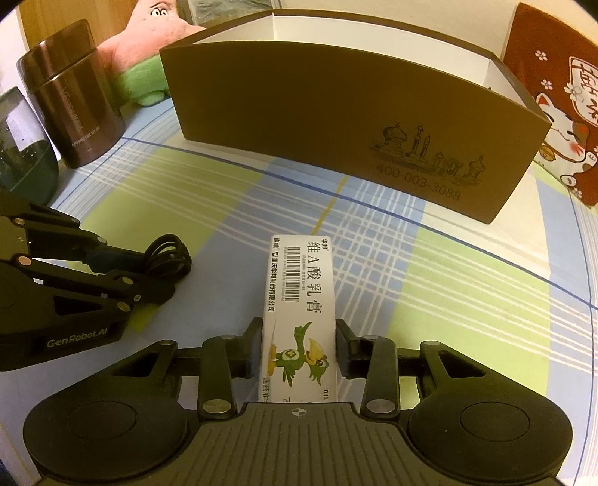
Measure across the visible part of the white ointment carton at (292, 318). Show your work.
Physical span: about 3.5 cm
Endpoints: (263, 318), (335, 318)
Span in pixels = 335 - 263 = 72 px
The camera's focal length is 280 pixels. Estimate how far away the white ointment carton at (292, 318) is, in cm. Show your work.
Depth = focal length * physical span / span in pixels = 280 * 3.5 / 72 = 13.6 cm
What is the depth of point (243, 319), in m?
0.176
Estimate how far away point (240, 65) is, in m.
0.186
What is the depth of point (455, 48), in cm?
25.9
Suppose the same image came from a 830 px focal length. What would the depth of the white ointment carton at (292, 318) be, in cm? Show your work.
Depth = focal length * physical span / span in pixels = 830 * 3.5 / 72 = 40.3 cm
